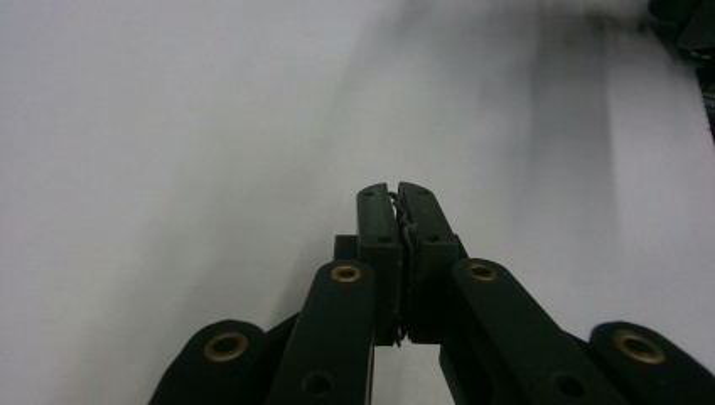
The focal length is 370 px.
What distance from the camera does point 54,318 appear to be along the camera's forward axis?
0.127 m

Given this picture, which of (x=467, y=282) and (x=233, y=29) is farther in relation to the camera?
(x=233, y=29)

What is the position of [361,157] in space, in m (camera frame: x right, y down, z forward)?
(0.002, -0.020, 0.165)

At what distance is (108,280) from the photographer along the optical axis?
13.3 cm

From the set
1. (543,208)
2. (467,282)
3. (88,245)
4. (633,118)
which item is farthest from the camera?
(633,118)

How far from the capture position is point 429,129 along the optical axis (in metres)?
0.175

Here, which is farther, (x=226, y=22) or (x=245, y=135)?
(x=226, y=22)

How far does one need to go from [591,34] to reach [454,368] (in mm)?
227

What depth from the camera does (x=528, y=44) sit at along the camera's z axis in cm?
20.7

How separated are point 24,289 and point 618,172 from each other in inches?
9.81

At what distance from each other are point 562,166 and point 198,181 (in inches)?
6.45

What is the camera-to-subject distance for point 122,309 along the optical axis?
12.9 centimetres

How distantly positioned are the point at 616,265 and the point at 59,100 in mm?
256

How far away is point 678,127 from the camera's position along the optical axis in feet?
0.610

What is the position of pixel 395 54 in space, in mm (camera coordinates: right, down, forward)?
(20, -80, 196)

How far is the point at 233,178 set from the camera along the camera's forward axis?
15.6cm

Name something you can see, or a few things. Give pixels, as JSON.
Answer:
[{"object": "thin strand", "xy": [405, 226]}]

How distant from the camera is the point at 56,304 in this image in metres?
0.129
